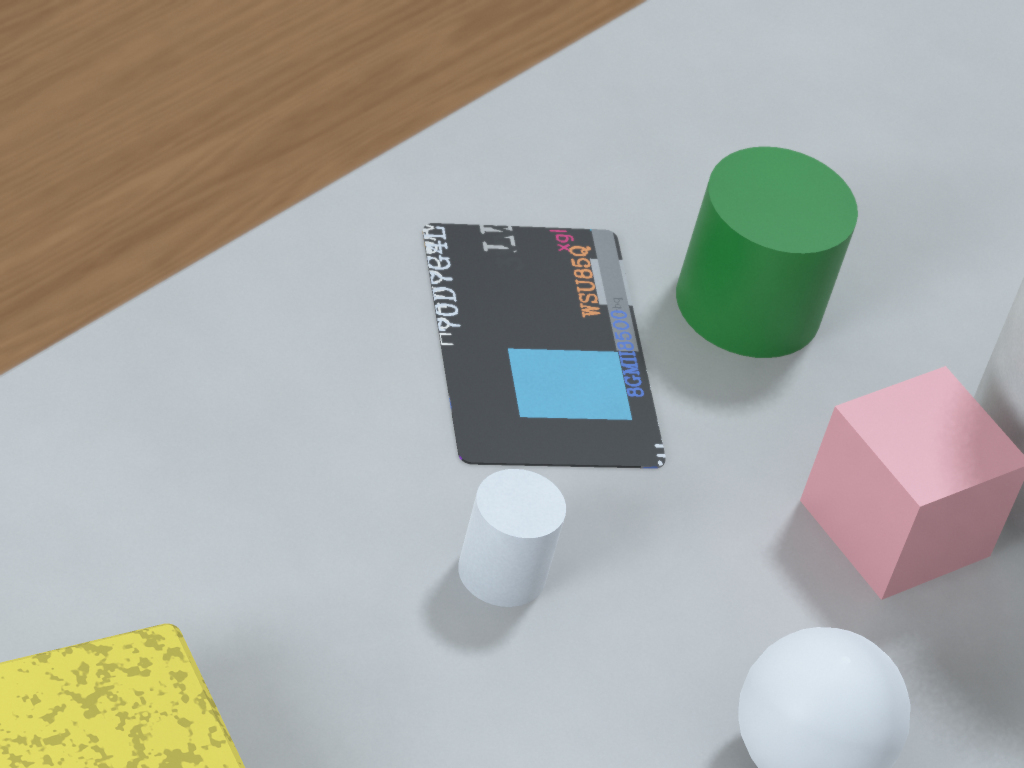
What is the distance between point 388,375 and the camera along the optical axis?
82.4cm

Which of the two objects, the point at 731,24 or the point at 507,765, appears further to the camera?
the point at 731,24

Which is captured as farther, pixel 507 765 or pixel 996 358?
pixel 996 358

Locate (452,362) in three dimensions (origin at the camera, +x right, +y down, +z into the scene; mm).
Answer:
(-15, -6, 830)

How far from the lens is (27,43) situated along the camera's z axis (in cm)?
223.0

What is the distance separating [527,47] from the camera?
2.325m

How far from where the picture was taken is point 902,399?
0.800 metres

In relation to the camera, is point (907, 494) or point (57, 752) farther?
point (907, 494)

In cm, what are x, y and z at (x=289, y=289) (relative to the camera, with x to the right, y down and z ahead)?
(-5.8, -2.5, 83.9)

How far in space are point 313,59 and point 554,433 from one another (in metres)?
1.482

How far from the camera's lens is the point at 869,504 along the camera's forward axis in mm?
794

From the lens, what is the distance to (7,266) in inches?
81.87

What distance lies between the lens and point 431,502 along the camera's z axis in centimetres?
79.7

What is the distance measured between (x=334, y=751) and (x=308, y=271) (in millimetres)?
156

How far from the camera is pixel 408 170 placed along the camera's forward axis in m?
0.878

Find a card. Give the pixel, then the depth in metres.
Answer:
(541, 347), 0.840 metres

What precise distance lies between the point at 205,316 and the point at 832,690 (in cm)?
20.0

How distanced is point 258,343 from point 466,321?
0.185 feet
